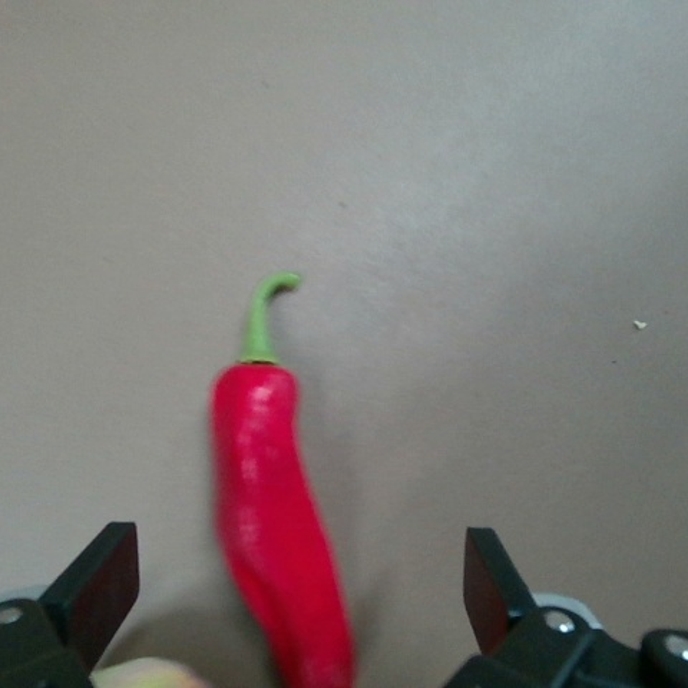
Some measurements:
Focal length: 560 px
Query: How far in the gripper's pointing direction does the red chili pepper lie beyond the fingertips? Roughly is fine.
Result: The axial distance from the jaws to the red chili pepper is 33 mm.
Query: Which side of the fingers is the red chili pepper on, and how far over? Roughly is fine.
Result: The left/right displacement of the red chili pepper relative to the tool tip is 14 mm to the left.
